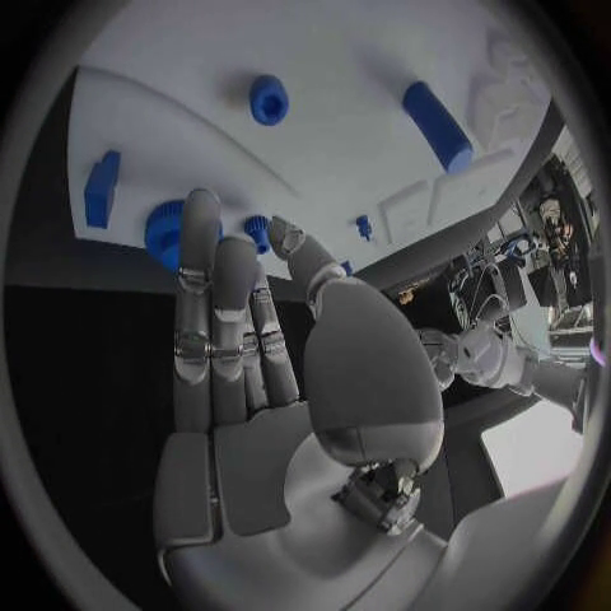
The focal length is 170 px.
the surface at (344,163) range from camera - 94mm
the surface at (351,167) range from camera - 98mm
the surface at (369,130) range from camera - 73mm
